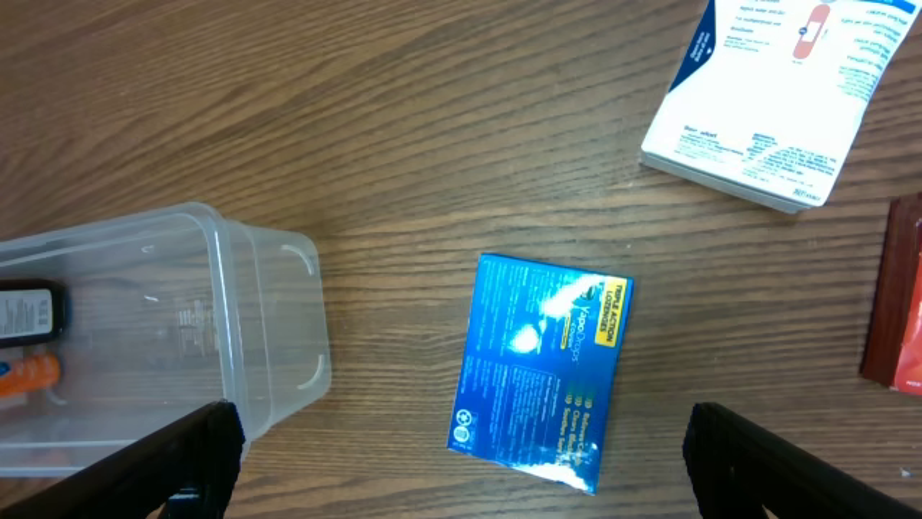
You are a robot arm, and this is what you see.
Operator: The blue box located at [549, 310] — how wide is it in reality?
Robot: 3.1 in
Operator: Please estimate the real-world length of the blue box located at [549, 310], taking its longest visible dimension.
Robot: 4.3 in
